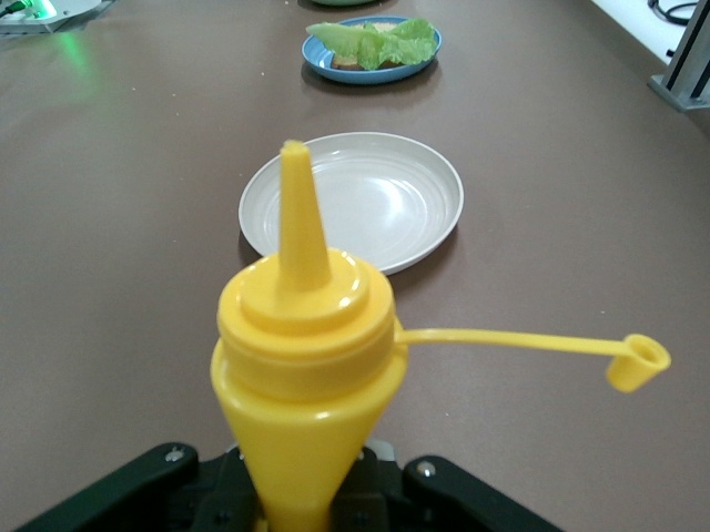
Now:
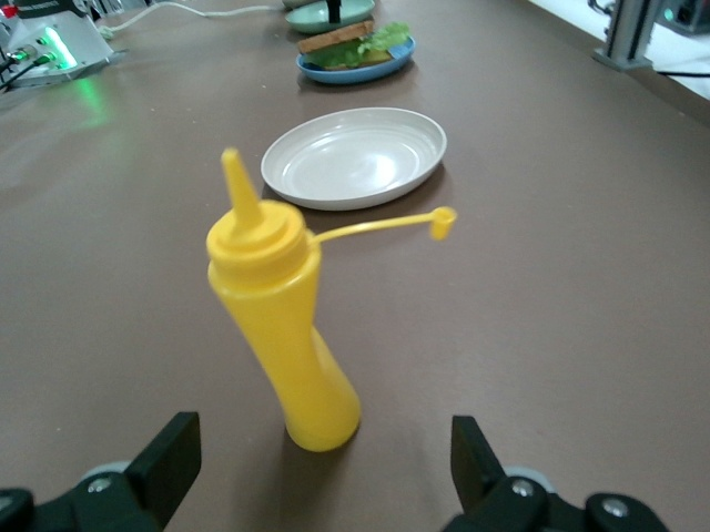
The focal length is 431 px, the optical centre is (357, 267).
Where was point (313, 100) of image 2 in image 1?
[317, 101]
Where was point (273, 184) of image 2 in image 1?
[248, 230]
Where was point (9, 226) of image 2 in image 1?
out of view
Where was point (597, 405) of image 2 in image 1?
out of view
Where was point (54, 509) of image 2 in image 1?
on the gripper
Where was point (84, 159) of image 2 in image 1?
[48, 149]
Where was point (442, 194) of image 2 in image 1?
[451, 267]
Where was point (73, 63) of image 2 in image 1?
[53, 13]
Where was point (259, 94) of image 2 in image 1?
[256, 84]
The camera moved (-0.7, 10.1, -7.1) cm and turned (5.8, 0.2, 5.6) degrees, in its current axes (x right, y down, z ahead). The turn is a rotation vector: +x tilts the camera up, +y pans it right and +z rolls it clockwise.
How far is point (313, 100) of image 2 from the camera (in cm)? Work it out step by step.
Same point in image 1: (317, 101)
Lens distortion: small
Without the rotation = (317, 101) rotated by (-5.8, -0.2, -5.6) degrees = (303, 154)
Disparity in y = 154 - 100 = 54 px
Pixels from centre = 154 - 267 = -113 px
Depth = (focal length * move down - pixels from centre * move ahead) / disparity = (431 * 10.1 - (-113) * (-7.1)) / 54 = (4353.1 - 802.3) / 54 = 3550.8 / 54 = 65.8 cm
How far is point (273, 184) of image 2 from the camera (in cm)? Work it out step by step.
Same point in image 1: (248, 230)
Lens distortion: small
Without the rotation = (248, 230) rotated by (-5.8, -0.2, -5.6) degrees = (246, 284)
Disparity in y = 284 - 184 = 100 px
Pixels from centre = 284 - 267 = 17 px
Depth = (focal length * move down - pixels from centre * move ahead) / disparity = (431 * 10.1 - 17 * (-7.1)) / 100 = (4353.1 - (-120.7)) / 100 = 4473.8 / 100 = 44.7 cm
